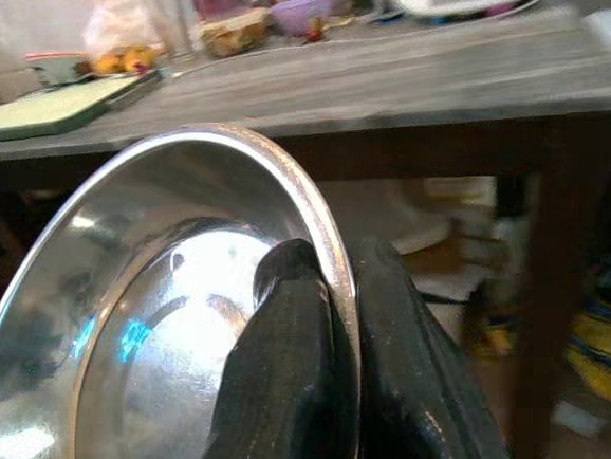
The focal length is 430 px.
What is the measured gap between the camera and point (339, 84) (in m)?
0.549

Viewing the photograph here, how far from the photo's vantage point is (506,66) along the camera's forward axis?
47.5 centimetres

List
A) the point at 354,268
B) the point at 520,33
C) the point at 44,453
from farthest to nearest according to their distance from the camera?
the point at 520,33, the point at 44,453, the point at 354,268

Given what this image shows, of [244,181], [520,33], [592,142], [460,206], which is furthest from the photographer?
[460,206]

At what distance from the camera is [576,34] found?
0.514 m

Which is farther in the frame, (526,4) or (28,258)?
(526,4)

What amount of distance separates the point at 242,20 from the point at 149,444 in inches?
33.84

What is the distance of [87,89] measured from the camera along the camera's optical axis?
2.727ft

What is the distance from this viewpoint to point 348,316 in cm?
7.4

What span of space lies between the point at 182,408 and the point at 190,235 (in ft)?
0.199

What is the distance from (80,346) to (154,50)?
0.927 meters

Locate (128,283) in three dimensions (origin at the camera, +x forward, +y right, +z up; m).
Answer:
(0.172, -0.071, -0.022)

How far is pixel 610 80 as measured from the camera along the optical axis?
0.386m

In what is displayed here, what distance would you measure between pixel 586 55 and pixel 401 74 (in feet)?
0.623

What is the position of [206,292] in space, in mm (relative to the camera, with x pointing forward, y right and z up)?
(151, -35, -22)

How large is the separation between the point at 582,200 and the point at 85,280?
0.462 m

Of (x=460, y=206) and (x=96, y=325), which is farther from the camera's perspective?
(x=460, y=206)

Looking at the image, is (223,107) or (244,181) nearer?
(244,181)

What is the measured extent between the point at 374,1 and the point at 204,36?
358mm

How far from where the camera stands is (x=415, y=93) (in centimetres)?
46.1

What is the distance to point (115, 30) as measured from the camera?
0.888 meters

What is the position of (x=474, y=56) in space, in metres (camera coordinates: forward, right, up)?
(0.526, 0.205, 0.210)

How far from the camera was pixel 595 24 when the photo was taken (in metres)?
0.551
